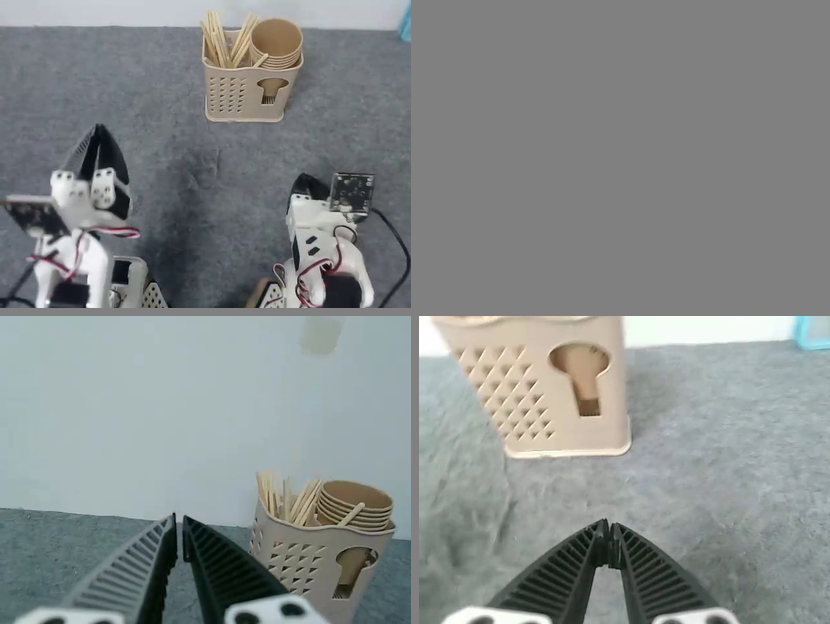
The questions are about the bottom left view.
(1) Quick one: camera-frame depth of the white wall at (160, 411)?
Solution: Roughly 19.5 inches from the viewpoint.
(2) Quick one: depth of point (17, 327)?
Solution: Roughly 17.1 inches from the viewpoint.
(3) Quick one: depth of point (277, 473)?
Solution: Roughly 21.6 inches from the viewpoint.
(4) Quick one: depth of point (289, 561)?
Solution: Roughly 12.9 inches from the viewpoint.
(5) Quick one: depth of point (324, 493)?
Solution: Roughly 13.7 inches from the viewpoint.
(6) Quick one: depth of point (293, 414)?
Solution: Roughly 19.9 inches from the viewpoint.
